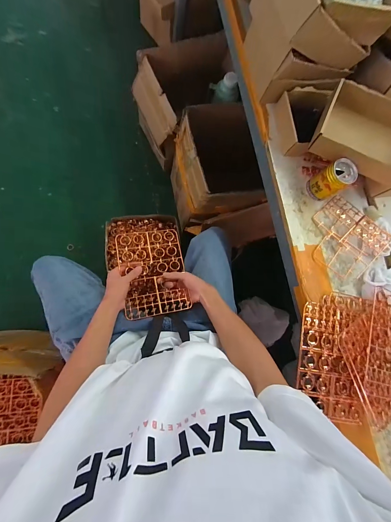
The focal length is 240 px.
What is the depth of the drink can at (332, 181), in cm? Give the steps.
Edges: (308, 193), (355, 165)
Physical span: about 13.0 cm
Span in pixels = sqrt((355 - 308)^2 + (193 - 165)^2) = 55 px
Depth = focal length * physical span / span in pixels = 240 * 13.0 / 55 = 56.7 cm
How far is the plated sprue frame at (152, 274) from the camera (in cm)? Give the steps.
Edges: (144, 231), (157, 316)
Physical span: about 22.3 cm
Span in pixels = sqrt((157 - 144)^2 + (316 - 231)^2) = 86 px
Depth = focal length * physical span / span in pixels = 240 * 22.3 / 86 = 62.2 cm
